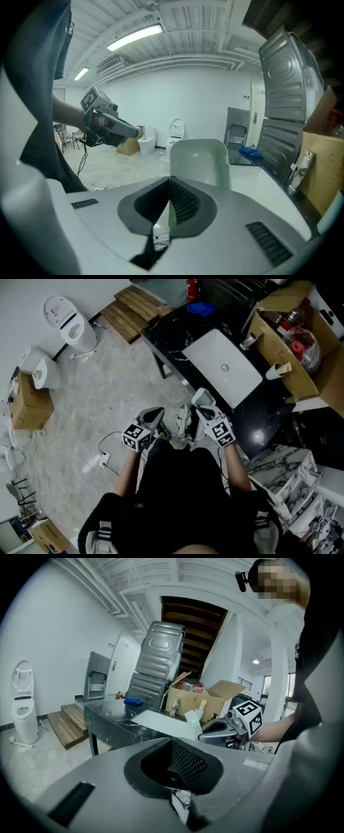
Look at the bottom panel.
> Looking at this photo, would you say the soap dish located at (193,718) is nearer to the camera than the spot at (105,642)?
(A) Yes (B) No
A
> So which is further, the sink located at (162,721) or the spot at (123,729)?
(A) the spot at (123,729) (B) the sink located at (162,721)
B
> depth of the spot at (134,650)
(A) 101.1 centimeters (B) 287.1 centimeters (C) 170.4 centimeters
B
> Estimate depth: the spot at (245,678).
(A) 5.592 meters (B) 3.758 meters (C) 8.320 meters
B
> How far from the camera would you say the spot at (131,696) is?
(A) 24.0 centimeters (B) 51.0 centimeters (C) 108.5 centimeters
C
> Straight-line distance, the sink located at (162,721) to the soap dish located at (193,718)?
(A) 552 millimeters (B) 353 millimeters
B
